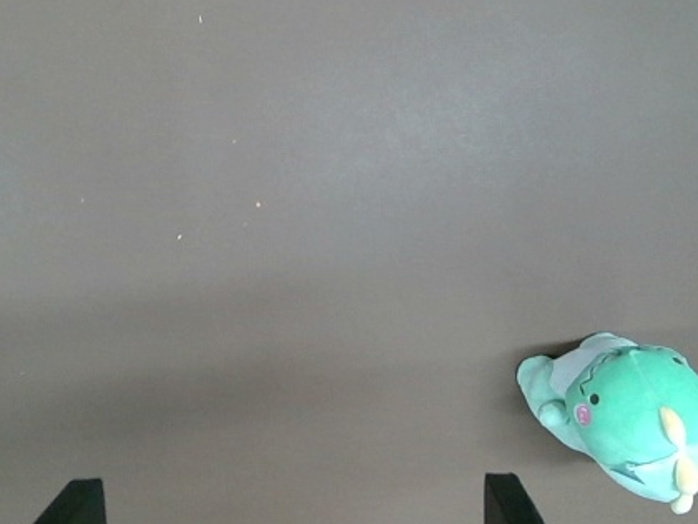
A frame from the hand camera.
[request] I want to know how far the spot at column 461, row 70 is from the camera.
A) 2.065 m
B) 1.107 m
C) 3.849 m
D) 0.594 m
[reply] D)
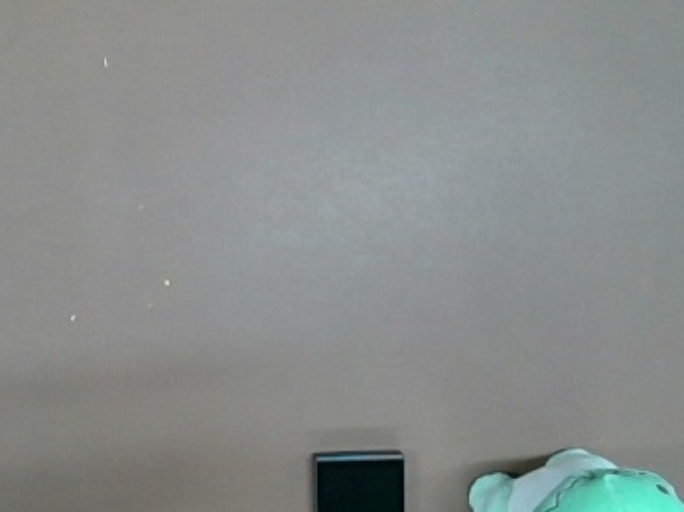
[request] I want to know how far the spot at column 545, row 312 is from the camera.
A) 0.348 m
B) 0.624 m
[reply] B)
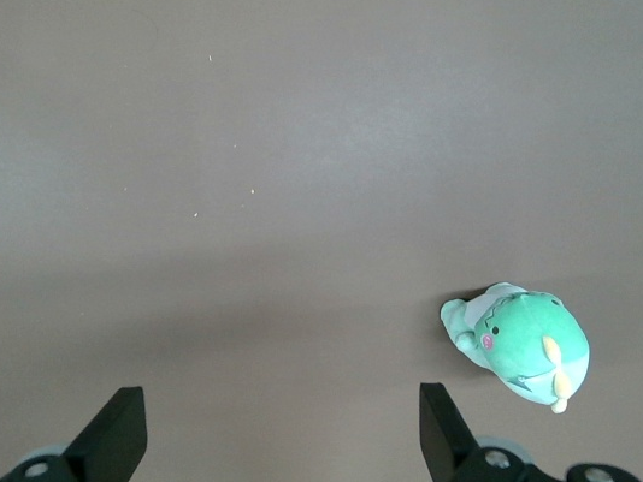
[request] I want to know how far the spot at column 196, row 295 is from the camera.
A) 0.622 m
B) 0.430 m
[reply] A)
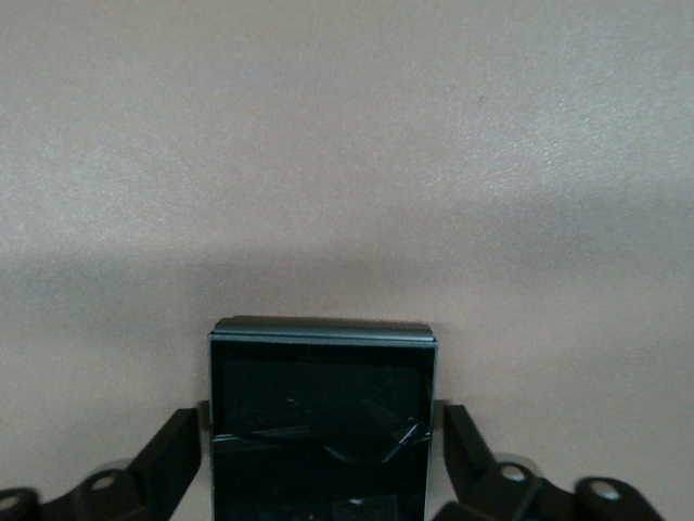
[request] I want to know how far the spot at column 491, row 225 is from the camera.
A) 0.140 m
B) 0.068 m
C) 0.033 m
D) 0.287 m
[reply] A)
